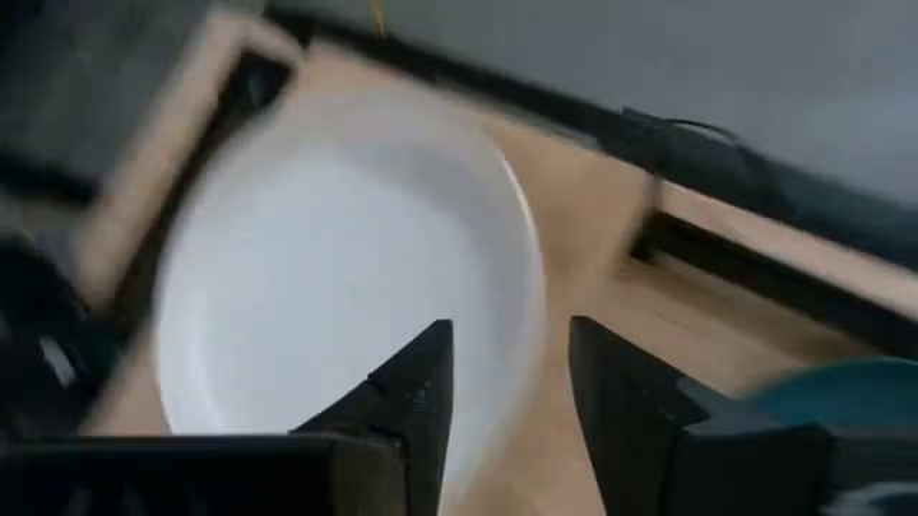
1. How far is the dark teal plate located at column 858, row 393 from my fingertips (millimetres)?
about 251 mm
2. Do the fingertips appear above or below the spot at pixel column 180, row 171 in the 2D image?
below
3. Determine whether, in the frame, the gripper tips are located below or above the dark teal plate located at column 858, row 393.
above
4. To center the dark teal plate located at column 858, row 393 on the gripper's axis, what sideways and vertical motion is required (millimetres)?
202 mm to the right and 99 mm down
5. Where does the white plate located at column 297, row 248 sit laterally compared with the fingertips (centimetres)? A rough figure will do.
9 cm to the left
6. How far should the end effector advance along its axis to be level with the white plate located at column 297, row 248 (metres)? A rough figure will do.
about 0.10 m
